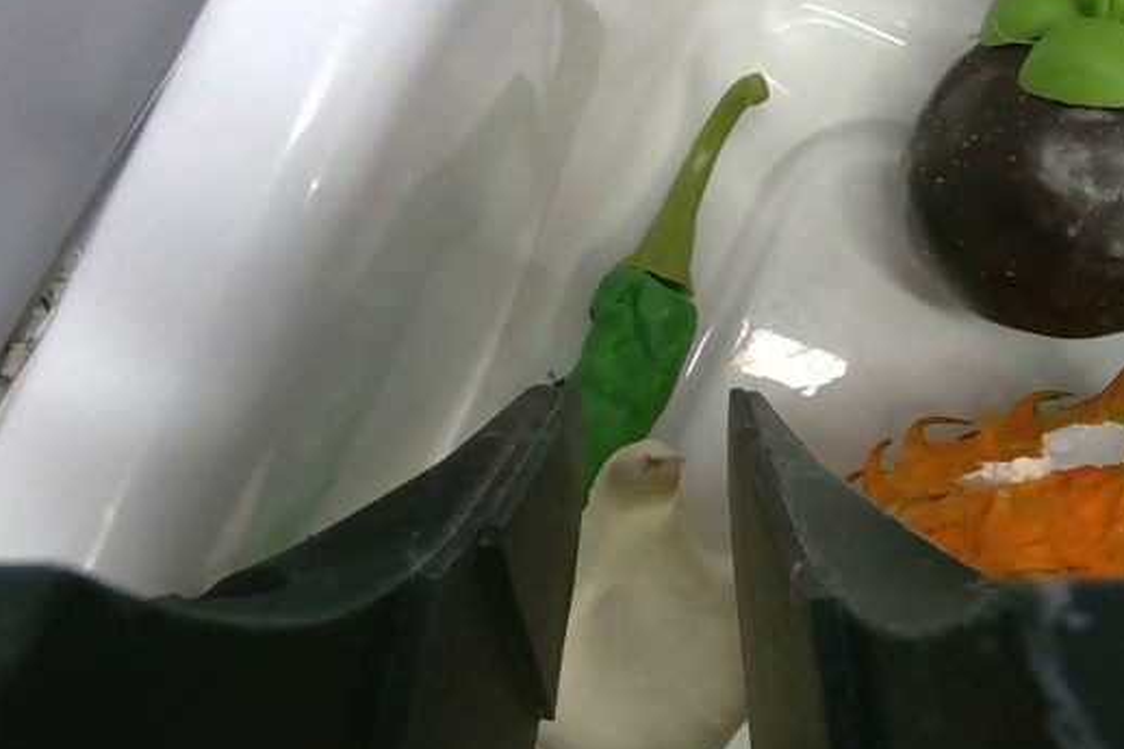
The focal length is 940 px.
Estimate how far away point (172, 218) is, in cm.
6.9
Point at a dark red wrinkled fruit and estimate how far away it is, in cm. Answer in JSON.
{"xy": [1079, 207], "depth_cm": 16.0}
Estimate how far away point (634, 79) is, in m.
0.191
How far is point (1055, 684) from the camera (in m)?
0.031
